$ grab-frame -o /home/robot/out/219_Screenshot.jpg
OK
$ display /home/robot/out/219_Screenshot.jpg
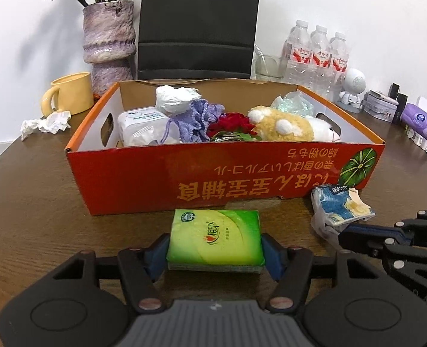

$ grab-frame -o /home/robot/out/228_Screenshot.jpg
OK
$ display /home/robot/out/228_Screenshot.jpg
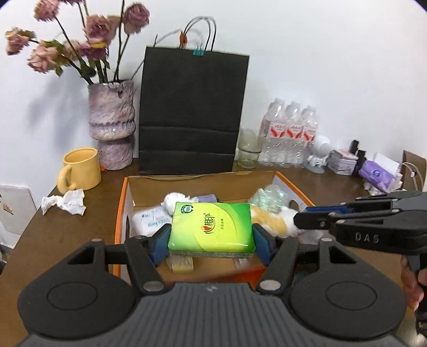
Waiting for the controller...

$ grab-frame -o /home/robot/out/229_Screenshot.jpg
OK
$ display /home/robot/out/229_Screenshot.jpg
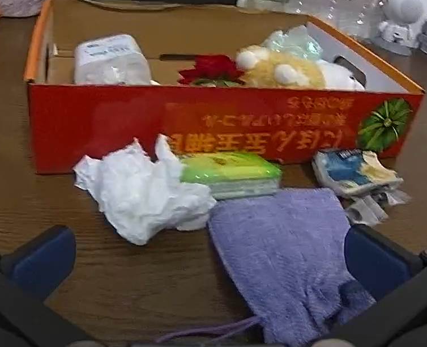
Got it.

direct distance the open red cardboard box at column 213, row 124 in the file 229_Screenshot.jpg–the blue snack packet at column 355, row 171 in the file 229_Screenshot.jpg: 0.12 metres
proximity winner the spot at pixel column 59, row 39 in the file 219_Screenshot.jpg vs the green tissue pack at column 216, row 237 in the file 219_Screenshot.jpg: the green tissue pack at column 216, row 237 in the file 219_Screenshot.jpg
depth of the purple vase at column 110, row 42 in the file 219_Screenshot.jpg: 0.40 metres
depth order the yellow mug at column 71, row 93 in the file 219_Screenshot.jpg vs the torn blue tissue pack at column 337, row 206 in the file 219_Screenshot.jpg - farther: the yellow mug
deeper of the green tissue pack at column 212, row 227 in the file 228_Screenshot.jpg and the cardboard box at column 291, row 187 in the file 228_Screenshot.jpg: the cardboard box
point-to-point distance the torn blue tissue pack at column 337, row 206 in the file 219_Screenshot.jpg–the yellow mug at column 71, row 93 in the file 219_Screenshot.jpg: 0.49 metres
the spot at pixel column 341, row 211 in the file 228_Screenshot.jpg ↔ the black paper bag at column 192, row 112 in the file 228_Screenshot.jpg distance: 0.40 metres
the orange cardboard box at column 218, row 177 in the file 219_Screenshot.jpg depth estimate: 0.19 metres
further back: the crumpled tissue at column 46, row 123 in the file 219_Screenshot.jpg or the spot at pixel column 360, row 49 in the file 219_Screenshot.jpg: the spot at pixel column 360, row 49 in the file 219_Screenshot.jpg
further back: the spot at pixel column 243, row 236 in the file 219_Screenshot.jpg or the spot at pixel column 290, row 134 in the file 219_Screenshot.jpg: the spot at pixel column 290, row 134 in the file 219_Screenshot.jpg
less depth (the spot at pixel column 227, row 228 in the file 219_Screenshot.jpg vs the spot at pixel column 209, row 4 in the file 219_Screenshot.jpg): the spot at pixel column 227, row 228 in the file 219_Screenshot.jpg
